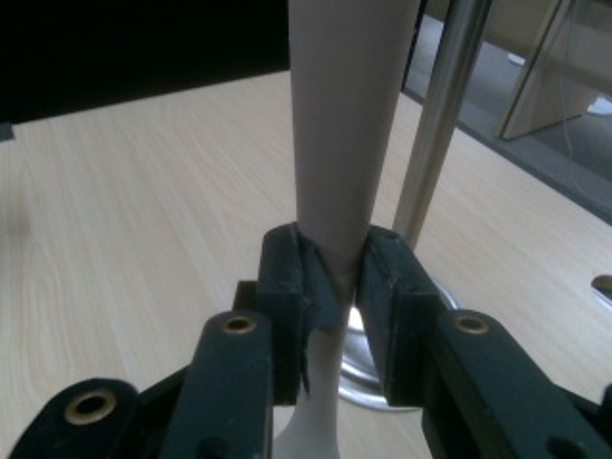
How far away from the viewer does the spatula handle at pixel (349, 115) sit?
Depth: 7.0 cm.
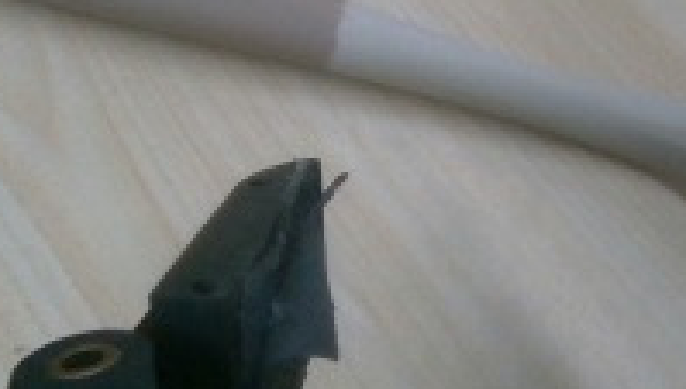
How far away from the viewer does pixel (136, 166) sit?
Depth: 16.5 cm.
